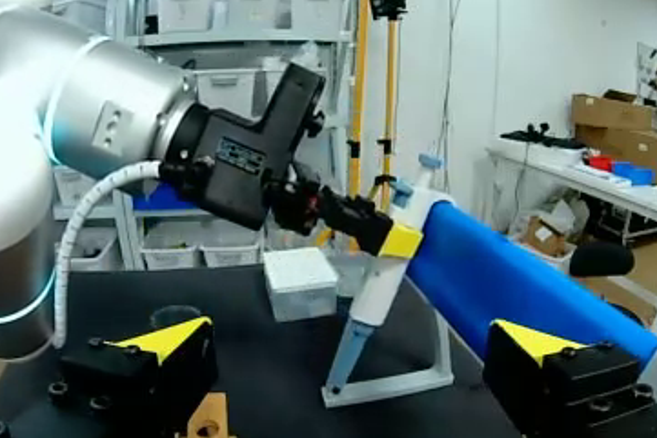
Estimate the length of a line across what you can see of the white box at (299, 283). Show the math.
Physical span ≈ 10.6 cm
Endpoints: (268, 287), (336, 280)
Span in the image = sqrt((336 - 268)^2 + (287 - 280)^2) = 68 px
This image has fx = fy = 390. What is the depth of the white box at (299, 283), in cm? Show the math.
Depth = focal length * physical span / span in the image = 390 * 10.6 / 68 = 60.8 cm
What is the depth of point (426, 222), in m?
0.295
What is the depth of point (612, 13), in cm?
286.0
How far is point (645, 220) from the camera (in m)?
2.569
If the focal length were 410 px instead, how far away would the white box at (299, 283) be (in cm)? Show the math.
Depth = focal length * physical span / span in the image = 410 * 10.6 / 68 = 63.9 cm
